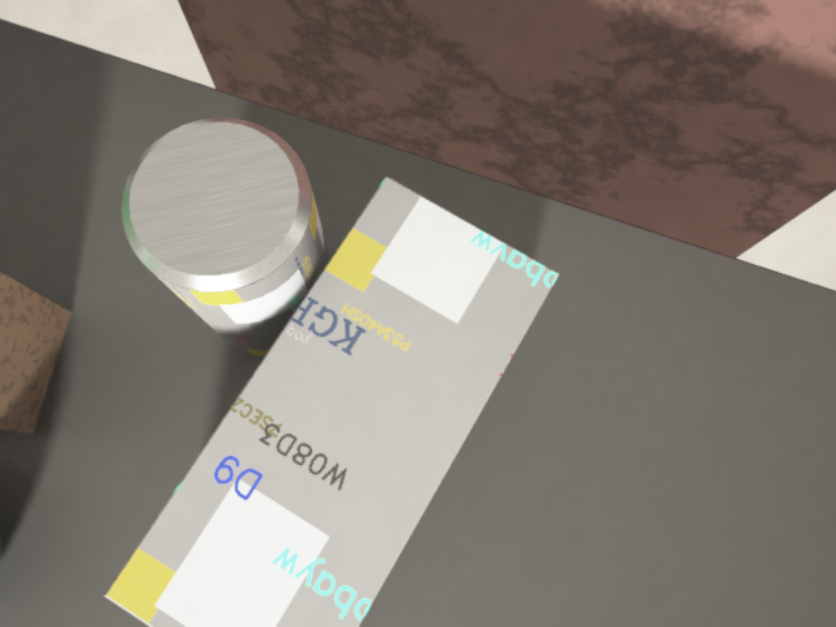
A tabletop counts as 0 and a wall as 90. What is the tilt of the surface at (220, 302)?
90°
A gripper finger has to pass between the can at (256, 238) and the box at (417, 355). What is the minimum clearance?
0.5 centimetres
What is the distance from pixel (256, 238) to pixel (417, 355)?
7.2 centimetres
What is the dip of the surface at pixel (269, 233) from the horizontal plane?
0°
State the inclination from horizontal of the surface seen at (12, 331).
90°
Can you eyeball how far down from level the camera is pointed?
75°
